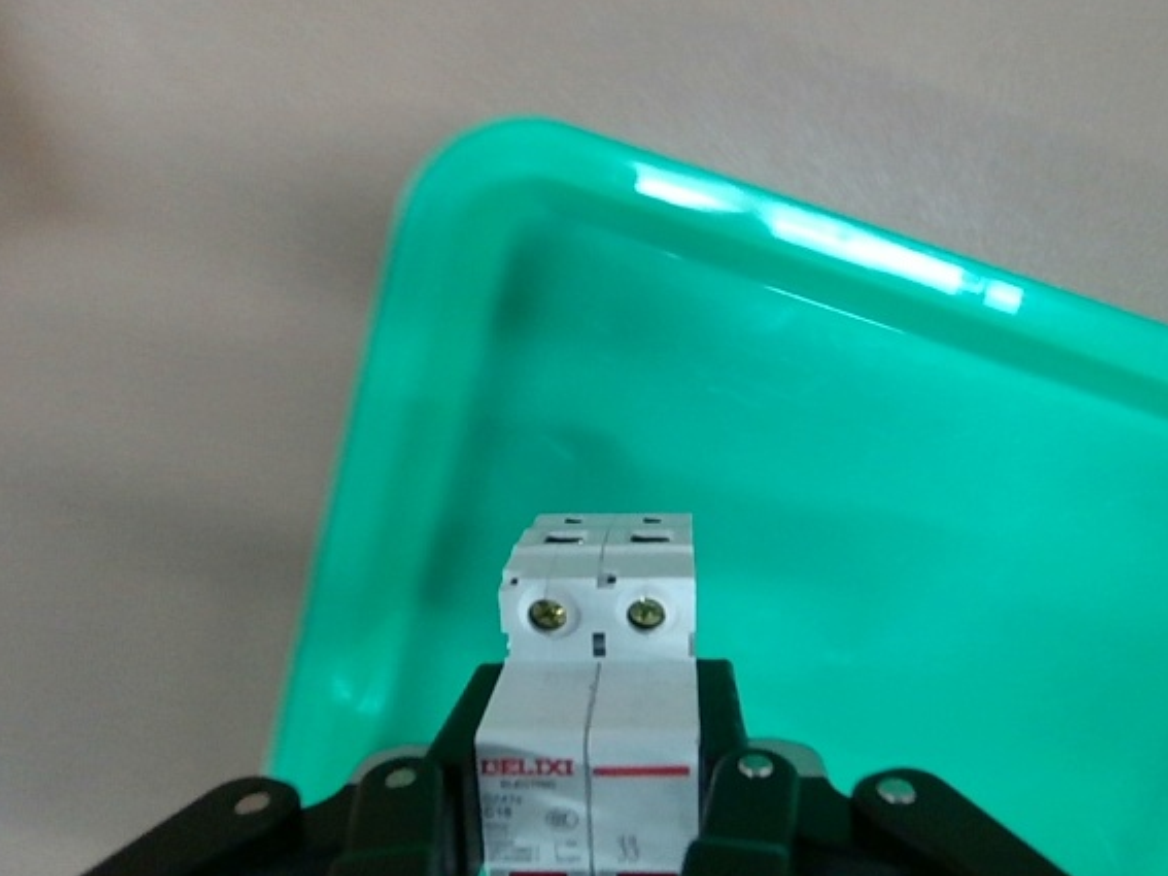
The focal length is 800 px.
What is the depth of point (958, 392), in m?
0.241
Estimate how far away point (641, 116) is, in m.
0.228
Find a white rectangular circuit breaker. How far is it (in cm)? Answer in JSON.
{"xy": [588, 740], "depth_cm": 12.9}
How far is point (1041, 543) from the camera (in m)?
0.250
